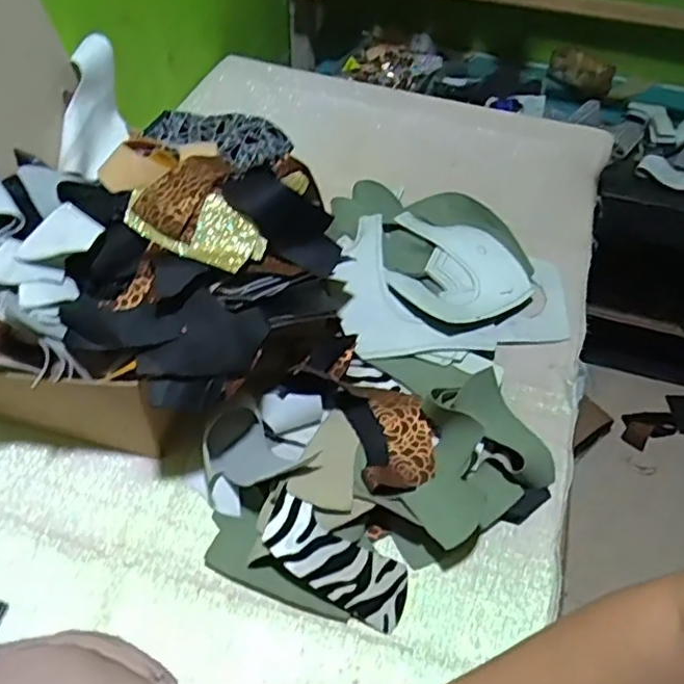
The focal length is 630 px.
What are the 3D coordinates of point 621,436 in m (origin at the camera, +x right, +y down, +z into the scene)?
(0.608, 0.203, 1.407)

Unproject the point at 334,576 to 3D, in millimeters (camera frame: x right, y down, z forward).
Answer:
(-6, 179, 497)

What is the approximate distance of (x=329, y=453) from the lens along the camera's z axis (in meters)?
0.552

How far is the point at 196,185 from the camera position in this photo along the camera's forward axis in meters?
0.543

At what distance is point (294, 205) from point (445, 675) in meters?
0.387

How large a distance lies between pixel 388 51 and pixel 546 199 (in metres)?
0.477

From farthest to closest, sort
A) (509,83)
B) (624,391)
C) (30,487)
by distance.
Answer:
(624,391), (509,83), (30,487)

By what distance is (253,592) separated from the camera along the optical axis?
507 millimetres

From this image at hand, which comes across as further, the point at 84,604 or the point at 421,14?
the point at 421,14

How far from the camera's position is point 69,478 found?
55.9cm

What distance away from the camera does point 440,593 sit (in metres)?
0.518

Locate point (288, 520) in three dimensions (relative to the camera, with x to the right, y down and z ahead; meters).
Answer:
(-0.042, 0.139, 0.503)

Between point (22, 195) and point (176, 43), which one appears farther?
point (176, 43)

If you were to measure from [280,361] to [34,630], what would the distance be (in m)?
0.301

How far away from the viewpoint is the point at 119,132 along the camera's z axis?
2.249ft

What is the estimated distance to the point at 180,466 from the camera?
22.68 inches

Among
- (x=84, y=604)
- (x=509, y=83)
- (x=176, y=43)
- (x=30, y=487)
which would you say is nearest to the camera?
(x=84, y=604)

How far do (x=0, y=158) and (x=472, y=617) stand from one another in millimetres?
568

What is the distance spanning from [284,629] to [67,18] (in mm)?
678

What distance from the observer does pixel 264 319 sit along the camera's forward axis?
519mm

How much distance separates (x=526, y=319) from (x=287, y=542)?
13.94 inches

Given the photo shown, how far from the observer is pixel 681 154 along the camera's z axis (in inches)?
39.65
